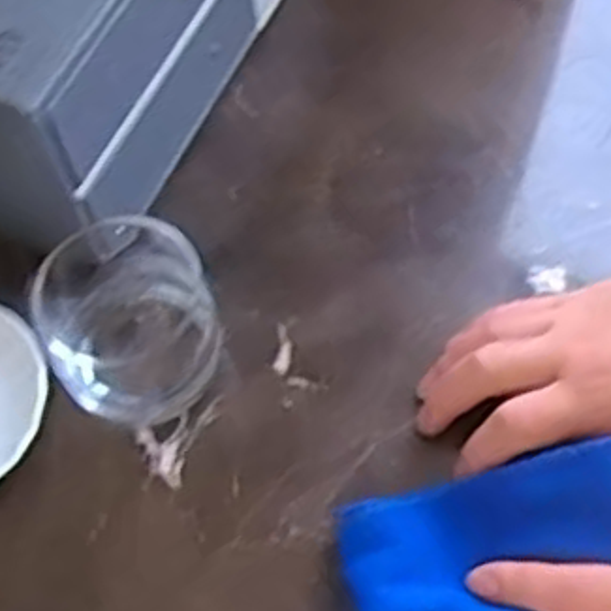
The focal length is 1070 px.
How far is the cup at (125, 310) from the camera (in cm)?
46.3
